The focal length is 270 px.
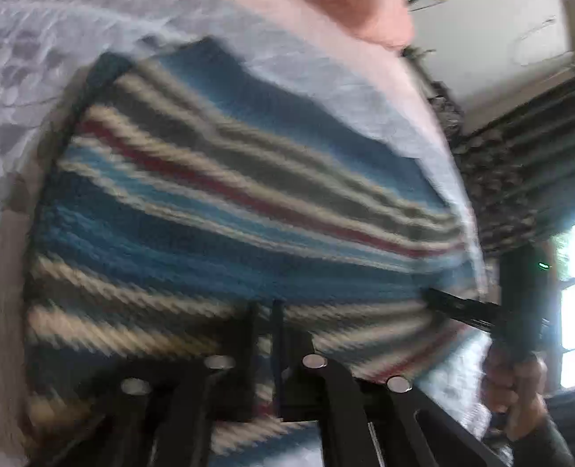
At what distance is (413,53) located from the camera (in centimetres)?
154.4

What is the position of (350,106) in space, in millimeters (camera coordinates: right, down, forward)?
(102, -198, 384)

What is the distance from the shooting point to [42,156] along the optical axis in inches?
4.13

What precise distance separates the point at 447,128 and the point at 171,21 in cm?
246.9

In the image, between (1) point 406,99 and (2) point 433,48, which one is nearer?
(1) point 406,99

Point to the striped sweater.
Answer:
[221,212]

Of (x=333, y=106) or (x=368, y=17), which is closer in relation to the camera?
(x=333, y=106)

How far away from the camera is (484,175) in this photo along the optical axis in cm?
200.7

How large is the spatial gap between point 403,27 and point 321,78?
0.616 m

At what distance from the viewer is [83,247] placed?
0.101 m

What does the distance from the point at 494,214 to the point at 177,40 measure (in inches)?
100.98

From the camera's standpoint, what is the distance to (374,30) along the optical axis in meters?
0.536

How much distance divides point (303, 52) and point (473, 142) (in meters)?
2.558

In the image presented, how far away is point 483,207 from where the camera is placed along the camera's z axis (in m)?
1.990

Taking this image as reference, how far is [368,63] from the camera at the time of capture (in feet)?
1.885

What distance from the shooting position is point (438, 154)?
0.693 metres

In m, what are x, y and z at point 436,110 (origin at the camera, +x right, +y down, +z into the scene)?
(1.183, -0.963, 1.747)

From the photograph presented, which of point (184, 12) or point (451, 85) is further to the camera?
point (451, 85)
